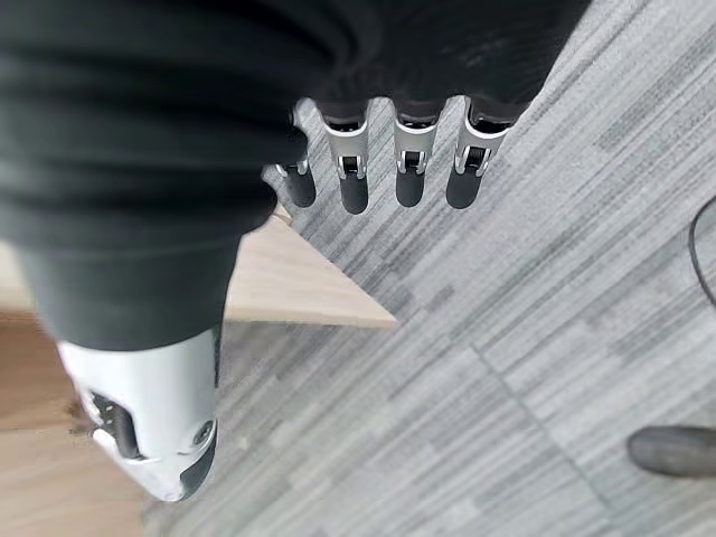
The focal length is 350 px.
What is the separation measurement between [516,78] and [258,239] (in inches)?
20.58

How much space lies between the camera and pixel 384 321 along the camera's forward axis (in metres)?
0.645

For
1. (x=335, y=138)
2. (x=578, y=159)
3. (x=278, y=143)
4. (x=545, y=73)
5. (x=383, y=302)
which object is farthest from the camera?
(x=383, y=302)

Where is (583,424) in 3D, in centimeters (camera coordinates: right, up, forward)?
(36.2, -20.8, 52.8)

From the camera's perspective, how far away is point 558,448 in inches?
21.29

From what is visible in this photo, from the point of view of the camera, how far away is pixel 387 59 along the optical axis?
7.1cm

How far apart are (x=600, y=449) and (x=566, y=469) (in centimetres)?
5.7

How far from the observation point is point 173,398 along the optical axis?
68 mm

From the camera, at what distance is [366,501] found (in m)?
0.695

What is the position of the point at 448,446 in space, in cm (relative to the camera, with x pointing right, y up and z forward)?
(19.0, -28.5, 62.5)

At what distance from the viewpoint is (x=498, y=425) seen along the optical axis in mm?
587

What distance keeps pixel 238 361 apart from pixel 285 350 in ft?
0.533

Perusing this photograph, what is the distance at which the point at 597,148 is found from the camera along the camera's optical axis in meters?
0.560

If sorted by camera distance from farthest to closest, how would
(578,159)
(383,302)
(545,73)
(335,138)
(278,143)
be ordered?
(383,302), (578,159), (335,138), (545,73), (278,143)

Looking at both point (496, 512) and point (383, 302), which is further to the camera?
point (383, 302)

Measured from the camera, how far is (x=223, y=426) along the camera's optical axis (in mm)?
931

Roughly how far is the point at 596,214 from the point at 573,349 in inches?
8.29

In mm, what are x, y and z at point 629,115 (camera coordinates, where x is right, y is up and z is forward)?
(443, 257, 541)

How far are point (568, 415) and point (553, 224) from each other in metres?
0.298

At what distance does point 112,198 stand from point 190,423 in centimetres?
4.9

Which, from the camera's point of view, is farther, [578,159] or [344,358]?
[344,358]

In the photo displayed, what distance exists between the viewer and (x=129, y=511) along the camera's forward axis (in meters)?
1.000
